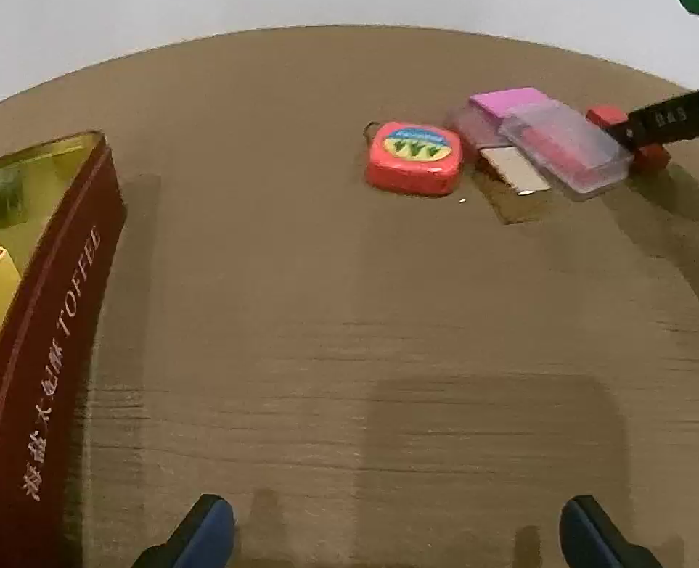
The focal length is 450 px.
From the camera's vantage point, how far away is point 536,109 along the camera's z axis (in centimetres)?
26.5

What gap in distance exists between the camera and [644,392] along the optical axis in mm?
153

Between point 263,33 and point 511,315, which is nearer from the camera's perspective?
point 511,315

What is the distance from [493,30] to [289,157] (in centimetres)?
32.5

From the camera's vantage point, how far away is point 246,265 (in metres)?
0.20

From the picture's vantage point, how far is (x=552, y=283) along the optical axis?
0.19 meters

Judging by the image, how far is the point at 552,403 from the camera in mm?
152

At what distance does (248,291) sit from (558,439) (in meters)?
0.14

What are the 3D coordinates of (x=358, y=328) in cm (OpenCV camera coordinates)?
(0.4, 1.8, 17.6)

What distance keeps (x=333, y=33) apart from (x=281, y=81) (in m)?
0.13

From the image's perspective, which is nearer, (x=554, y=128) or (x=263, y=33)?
(x=554, y=128)

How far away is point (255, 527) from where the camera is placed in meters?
0.13

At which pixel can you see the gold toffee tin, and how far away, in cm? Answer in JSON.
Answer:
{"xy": [38, 408], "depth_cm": 12.5}

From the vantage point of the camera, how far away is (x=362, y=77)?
324 millimetres

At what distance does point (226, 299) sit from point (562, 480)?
15.2 centimetres

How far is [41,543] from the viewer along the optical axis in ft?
0.34

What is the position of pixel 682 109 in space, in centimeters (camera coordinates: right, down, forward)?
(18.0, -11.3, 18.9)

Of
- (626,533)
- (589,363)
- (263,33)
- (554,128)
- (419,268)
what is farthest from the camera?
(263,33)
